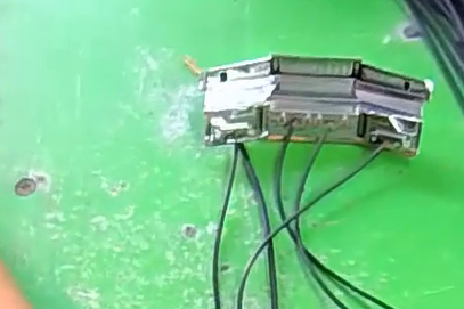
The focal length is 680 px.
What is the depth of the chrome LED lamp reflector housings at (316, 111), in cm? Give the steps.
Edges: (200, 86), (430, 98)
True size ≈ 10.4 cm
Size in the image = √((430 - 200)² + (98 - 86)²) = 230 px
Distance = focal length · true size / size in the image = 680 · 10.4 / 230 = 30.7 cm
